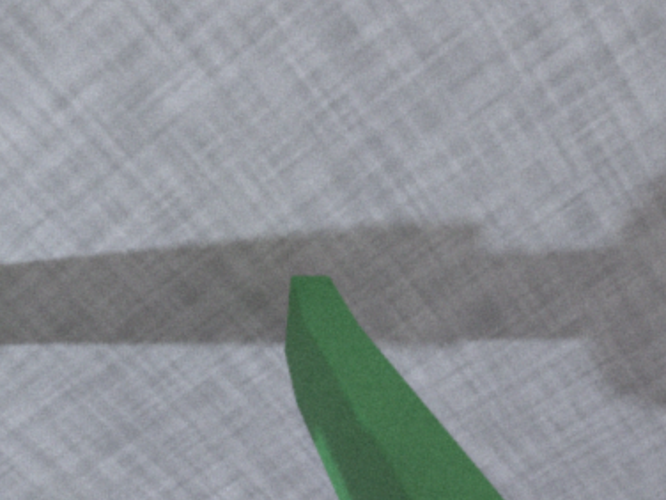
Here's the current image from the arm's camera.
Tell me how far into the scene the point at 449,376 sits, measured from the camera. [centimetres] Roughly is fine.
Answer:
20
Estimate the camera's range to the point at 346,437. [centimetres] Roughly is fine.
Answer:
13
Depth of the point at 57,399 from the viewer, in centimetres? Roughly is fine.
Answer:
18
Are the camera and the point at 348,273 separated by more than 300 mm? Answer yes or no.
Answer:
no
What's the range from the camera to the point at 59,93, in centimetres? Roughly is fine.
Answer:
15
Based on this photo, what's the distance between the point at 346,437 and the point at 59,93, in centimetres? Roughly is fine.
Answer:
8
